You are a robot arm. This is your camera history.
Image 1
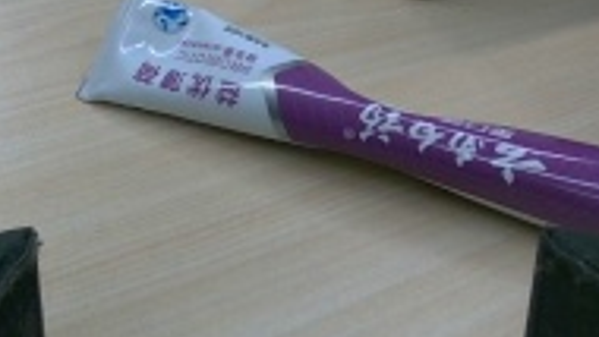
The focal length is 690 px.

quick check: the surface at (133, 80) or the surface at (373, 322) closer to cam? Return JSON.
{"answer": "surface at (373, 322)"}
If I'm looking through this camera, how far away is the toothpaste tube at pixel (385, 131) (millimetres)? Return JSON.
{"answer_mm": 207}
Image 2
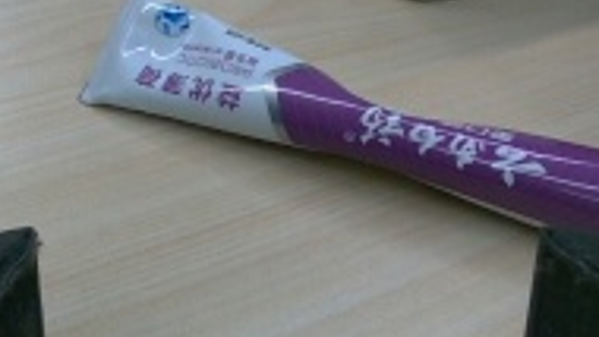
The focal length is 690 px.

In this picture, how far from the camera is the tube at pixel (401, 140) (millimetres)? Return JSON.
{"answer_mm": 207}
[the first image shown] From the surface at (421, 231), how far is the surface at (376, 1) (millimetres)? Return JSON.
{"answer_mm": 141}
